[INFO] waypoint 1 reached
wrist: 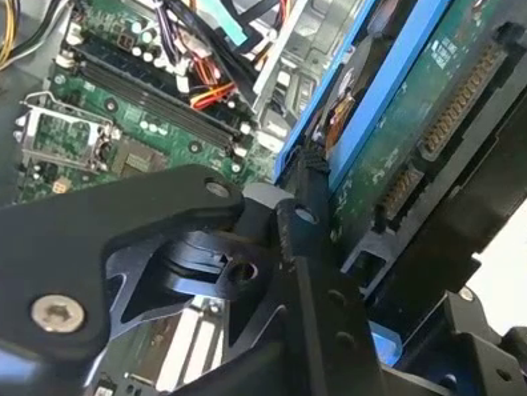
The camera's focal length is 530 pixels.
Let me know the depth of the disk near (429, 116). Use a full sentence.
From where the picture was taken, the disk near (429, 116) is about 0.111 m away.

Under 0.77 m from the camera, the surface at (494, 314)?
yes

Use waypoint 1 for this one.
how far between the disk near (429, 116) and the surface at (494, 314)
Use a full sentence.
From the disk near (429, 116) to the surface at (494, 314) it is 0.485 m.

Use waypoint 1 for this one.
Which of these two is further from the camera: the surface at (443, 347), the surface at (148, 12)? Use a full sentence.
Of the surface at (443, 347) and the surface at (148, 12), the more remote from the camera is the surface at (148, 12).

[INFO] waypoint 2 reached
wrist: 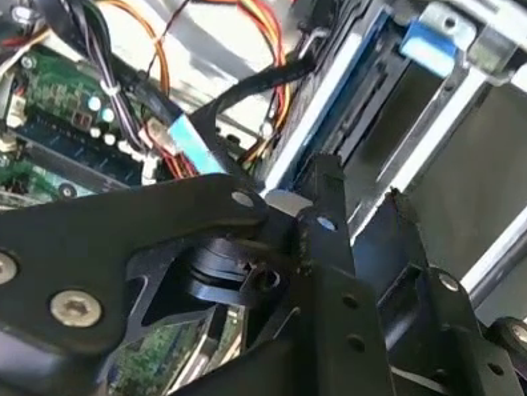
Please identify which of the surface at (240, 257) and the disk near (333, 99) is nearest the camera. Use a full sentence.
Looking at the surface at (240, 257) and the disk near (333, 99), the camera sits closer to the surface at (240, 257).

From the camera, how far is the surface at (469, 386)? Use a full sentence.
The photo places the surface at (469, 386) at a depth of 0.082 m.

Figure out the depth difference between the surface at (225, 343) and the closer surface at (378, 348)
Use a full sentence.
The camera's distance to the surface at (225, 343) is greater than its distance to the surface at (378, 348) by 0.328 m.

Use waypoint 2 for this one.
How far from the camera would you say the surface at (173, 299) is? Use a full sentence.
Looking through the camera, the surface at (173, 299) is about 0.103 m away.

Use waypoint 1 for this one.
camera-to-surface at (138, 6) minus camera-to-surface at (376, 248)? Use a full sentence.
Behind the surface at (376, 248), at a greater camera distance, sits the surface at (138, 6), by 0.305 m.

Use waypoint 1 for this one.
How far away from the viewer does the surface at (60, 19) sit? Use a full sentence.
The distance between the lens and the surface at (60, 19) is 0.432 m.

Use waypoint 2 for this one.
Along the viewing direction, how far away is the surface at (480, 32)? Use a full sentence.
In camera coordinates, the surface at (480, 32) has a depth of 0.159 m.

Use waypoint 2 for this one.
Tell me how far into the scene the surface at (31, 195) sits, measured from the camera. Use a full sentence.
From the lens, the surface at (31, 195) is about 0.369 m away.

